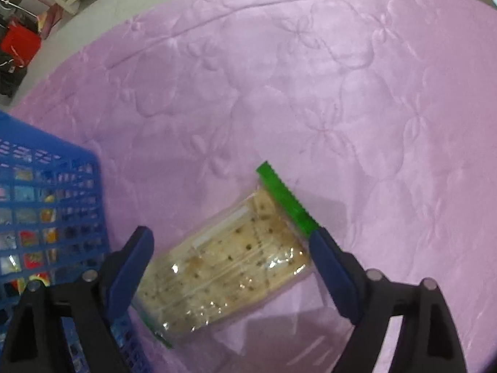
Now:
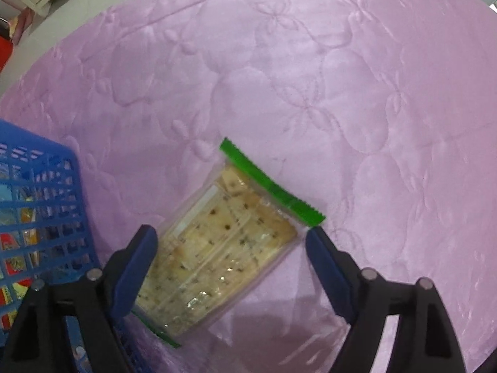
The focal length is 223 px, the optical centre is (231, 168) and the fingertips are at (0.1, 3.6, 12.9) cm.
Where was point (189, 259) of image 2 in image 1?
[205, 269]
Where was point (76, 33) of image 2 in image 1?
[102, 40]
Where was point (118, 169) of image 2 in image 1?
[138, 177]
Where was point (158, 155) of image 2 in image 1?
[177, 167]
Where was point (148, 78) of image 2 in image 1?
[171, 91]
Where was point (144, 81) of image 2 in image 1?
[167, 94]
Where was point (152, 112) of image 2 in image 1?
[173, 125]
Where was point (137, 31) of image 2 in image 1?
[162, 42]
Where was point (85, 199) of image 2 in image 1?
[104, 202]
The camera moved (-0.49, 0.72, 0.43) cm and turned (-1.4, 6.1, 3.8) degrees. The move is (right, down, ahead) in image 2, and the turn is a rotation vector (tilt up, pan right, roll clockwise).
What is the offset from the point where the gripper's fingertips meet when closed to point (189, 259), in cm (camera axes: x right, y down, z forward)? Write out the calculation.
Same point in image 1: (205, 269)
Lens distortion: small
With the camera's turn undone = (205, 269) rotated by (1.4, -6.1, -3.8) degrees = (188, 266)
Parallax in y = 266 - 259 = 7 px, too small to triangulate
Estimated depth ≈ 12.4 cm
Right of the camera ≈ -2.5 cm
Down from the camera ≈ 5.4 cm
From the fingertips = (right, down, depth) - fingertips = (-2.5, 5.4, 12.4) - (0.1, 3.6, 12.9) = (-2.6, 1.8, -0.5) cm
Between the fingers? maybe
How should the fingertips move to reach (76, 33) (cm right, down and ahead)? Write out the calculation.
Same point in image 1: (102, 40)
Lens distortion: too large to triangulate
Estimated depth ≈ 15.6 cm
Right of the camera ≈ -16.1 cm
Down from the camera ≈ -13.9 cm
From the fingertips = (right, down, depth) - fingertips = (-16.1, -13.9, 15.6) - (0.1, 3.6, 12.9) = (-16.2, -17.5, 2.7) cm
Between the fingers? no
